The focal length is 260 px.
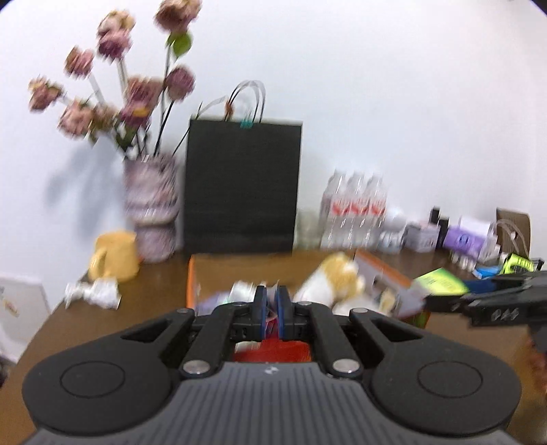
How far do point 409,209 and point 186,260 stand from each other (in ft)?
2.383

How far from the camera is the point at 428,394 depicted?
42 mm

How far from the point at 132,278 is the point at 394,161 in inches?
31.44

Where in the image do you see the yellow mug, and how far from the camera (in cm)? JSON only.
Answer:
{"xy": [115, 255], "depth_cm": 43.3}

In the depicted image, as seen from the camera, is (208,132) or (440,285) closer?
(440,285)

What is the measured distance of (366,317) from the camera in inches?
3.44

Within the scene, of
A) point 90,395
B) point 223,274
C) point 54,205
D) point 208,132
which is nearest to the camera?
point 90,395

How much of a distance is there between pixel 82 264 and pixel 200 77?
64.1 cm

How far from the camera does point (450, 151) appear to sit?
0.765 metres

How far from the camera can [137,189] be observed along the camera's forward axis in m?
0.494

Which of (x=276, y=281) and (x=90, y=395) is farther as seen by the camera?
(x=276, y=281)

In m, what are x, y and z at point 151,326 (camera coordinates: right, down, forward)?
(-0.042, 0.034, 0.078)

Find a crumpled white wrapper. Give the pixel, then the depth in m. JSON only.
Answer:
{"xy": [96, 293], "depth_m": 0.368}

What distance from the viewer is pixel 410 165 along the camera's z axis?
29.44 inches

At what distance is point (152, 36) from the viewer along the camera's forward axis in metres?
0.488

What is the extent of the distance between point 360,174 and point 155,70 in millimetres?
637

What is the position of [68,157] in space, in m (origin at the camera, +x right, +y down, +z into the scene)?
(-0.583, -0.206, 0.536)

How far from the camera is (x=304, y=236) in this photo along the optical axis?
2.248ft

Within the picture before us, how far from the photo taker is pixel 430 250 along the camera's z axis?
762mm
